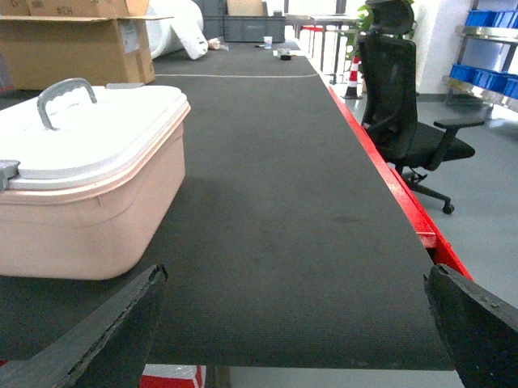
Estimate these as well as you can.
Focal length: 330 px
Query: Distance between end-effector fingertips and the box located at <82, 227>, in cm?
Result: About 28.8 cm.
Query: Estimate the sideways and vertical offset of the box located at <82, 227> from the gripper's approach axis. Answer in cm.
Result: 19.1 cm left and 11.2 cm down.
